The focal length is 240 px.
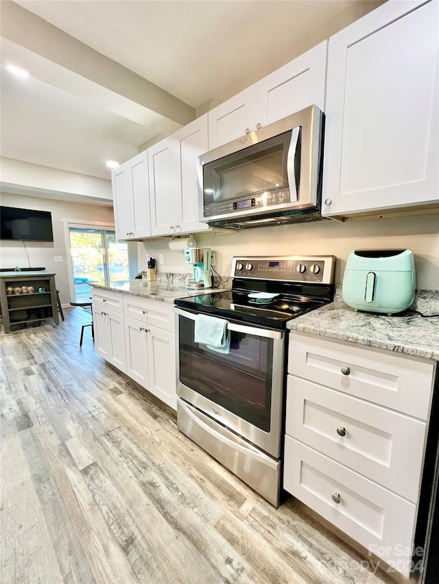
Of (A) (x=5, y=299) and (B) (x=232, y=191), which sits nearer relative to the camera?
(B) (x=232, y=191)

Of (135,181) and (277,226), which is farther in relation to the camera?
(135,181)

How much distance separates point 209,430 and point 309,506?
1.91 ft

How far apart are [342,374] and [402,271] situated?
0.51 metres

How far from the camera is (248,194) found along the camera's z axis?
1.37 m

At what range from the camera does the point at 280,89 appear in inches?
50.4

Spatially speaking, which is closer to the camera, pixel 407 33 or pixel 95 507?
pixel 407 33

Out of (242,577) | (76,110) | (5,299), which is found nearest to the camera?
(242,577)

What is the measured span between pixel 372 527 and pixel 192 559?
0.70m

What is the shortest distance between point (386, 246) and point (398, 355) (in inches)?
29.1

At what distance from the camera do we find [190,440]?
62.1 inches

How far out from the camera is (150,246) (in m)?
2.97

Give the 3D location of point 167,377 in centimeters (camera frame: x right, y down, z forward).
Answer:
(-38, 62, 172)

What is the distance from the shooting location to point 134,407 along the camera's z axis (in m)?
1.92

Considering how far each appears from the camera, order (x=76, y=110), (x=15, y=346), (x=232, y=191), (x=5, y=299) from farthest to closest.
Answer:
1. (x=5, y=299)
2. (x=15, y=346)
3. (x=76, y=110)
4. (x=232, y=191)

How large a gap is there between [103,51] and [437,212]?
2.29 m

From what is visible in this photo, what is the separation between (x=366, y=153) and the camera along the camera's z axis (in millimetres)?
1050

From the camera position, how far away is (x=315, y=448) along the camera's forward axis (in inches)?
39.1

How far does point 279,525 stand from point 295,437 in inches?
16.4

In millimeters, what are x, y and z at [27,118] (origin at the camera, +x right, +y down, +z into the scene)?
(-2058, -1863, 2553)

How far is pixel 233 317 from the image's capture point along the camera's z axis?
1.16 metres

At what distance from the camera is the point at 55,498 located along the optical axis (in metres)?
1.19

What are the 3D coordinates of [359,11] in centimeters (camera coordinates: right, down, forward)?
(79, -158, 134)
